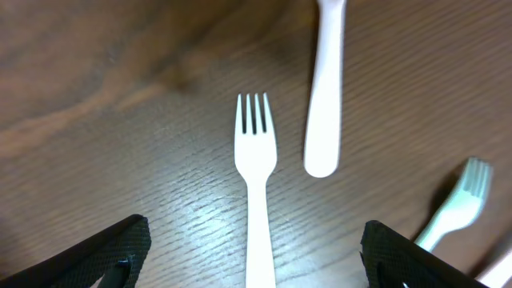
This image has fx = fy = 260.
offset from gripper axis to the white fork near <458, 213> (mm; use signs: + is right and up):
142, -48
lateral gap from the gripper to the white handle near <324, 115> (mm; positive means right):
43
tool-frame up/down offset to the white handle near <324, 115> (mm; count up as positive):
20
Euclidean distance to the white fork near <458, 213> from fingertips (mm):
166
